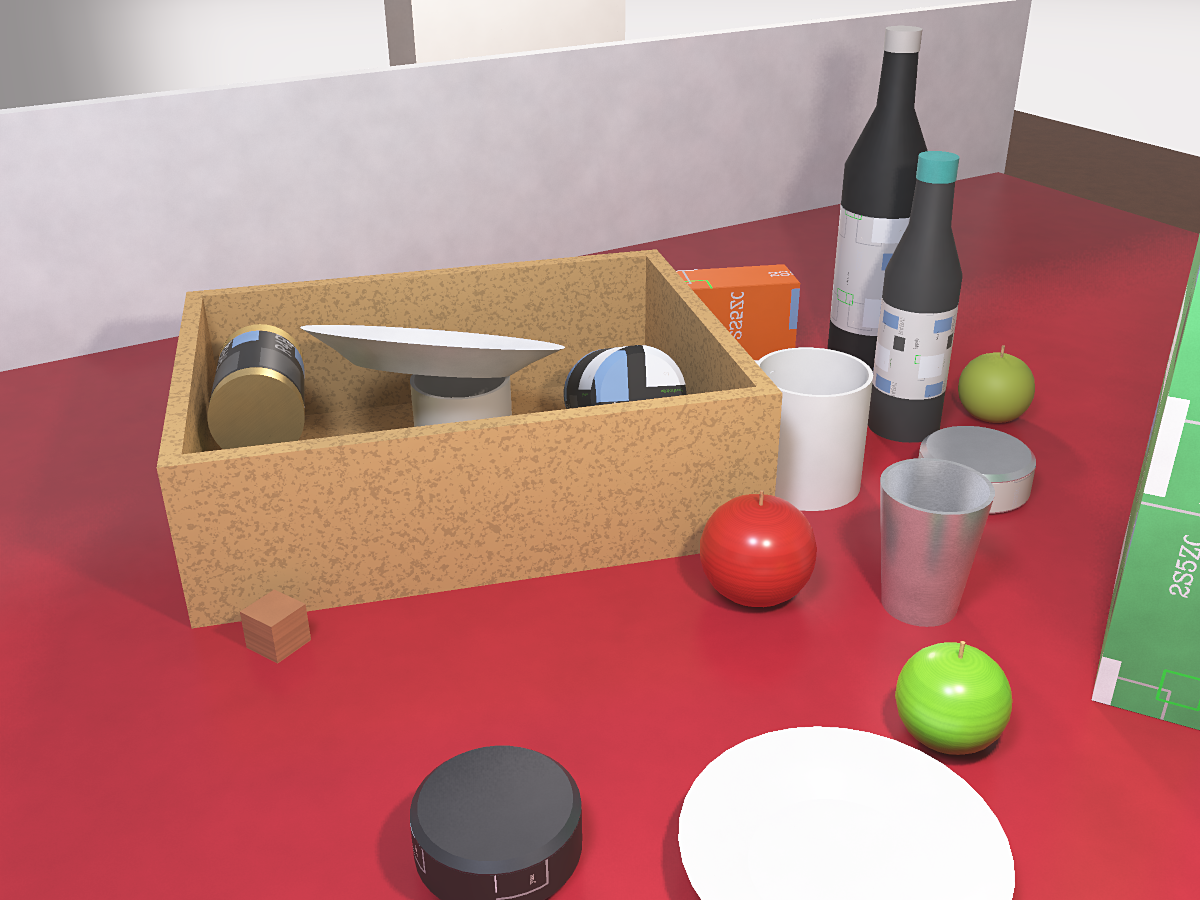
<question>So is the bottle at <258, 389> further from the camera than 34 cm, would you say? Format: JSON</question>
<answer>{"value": true}</answer>
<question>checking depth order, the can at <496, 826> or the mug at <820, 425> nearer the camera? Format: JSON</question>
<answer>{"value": "can"}</answer>
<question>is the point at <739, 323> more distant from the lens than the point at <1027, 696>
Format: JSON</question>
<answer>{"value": true}</answer>
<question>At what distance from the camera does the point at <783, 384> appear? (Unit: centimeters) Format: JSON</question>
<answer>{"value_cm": 92.0}</answer>
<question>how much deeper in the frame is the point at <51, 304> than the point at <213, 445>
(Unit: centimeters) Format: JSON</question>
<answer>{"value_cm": 21.6}</answer>
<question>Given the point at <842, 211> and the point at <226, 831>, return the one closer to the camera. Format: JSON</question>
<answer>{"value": "point at <226, 831>"}</answer>
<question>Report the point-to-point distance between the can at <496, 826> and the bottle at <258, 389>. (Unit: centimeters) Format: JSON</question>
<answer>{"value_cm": 36.3}</answer>
